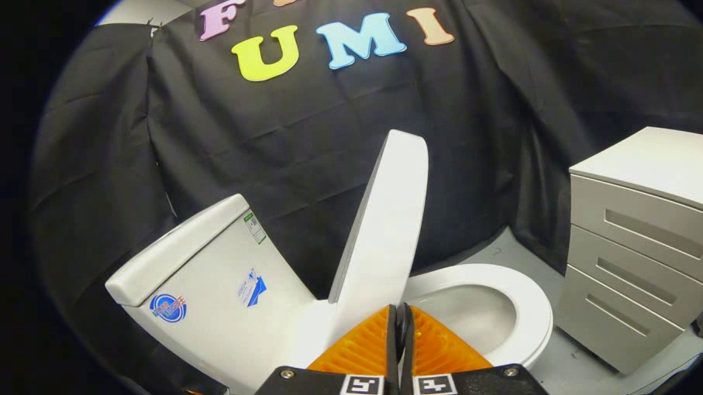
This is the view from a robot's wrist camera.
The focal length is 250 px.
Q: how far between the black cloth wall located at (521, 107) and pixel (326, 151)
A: I'd say 887 mm.
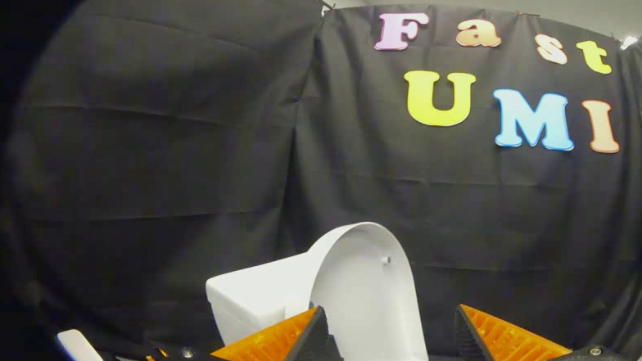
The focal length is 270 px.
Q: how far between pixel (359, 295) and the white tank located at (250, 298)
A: I'd say 204 mm.
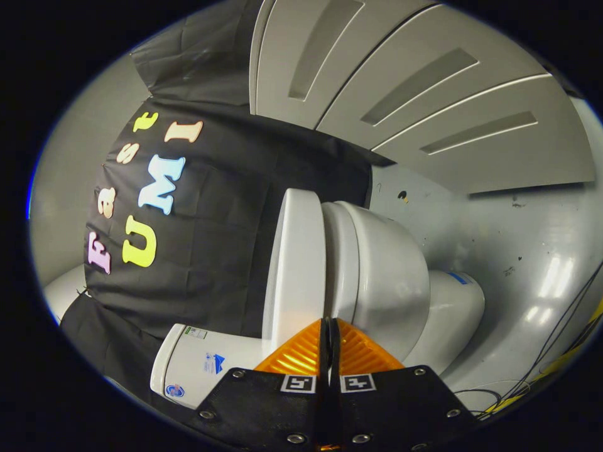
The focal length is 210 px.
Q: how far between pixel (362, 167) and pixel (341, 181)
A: I'd say 154 mm.
